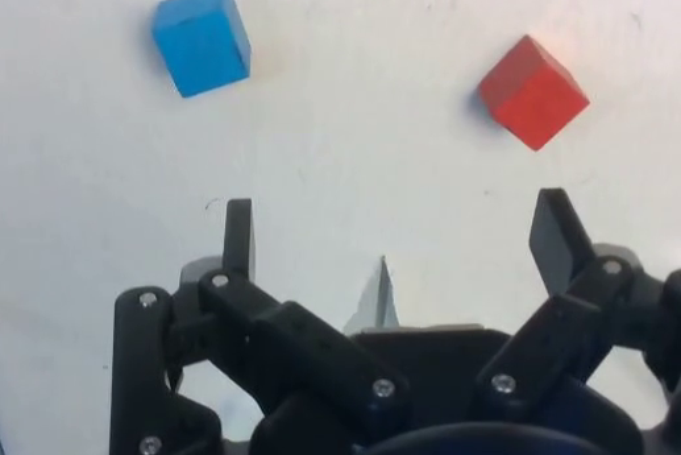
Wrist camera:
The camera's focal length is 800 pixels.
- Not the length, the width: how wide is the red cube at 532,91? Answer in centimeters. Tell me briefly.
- 6.7 centimetres wide.
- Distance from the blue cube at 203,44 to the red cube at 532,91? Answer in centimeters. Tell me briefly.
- It's about 22.3 centimetres.
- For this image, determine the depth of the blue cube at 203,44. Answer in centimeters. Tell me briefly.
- Roughly 51.5 centimetres.
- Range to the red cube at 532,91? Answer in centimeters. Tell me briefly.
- Roughly 54.7 centimetres from the viewpoint.
